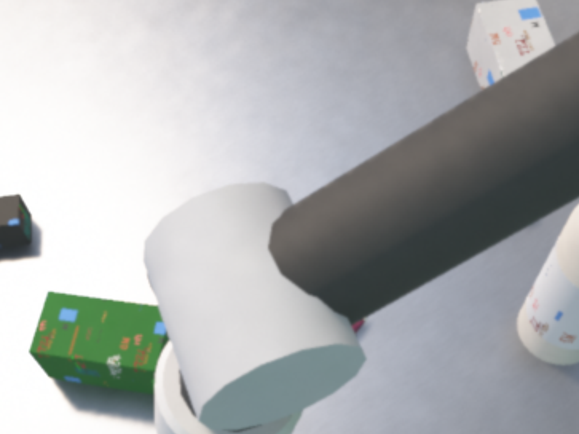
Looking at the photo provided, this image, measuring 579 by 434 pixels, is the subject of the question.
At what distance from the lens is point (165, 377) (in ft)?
1.077

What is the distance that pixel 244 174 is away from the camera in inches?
36.91

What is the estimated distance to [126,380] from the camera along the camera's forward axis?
2.562 feet

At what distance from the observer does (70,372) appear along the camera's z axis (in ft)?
2.585

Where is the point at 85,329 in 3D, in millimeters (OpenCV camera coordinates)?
(-192, 106, 766)

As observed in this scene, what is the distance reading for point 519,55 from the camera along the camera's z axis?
3.019 feet

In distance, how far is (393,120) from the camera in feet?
3.184

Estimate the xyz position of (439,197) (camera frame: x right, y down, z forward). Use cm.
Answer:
(4.3, -0.6, 24.4)

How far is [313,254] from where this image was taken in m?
0.249

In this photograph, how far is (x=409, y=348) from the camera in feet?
2.712

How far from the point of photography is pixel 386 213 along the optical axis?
246 millimetres

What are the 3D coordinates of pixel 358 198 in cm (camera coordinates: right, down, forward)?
(2.0, -0.5, 25.0)
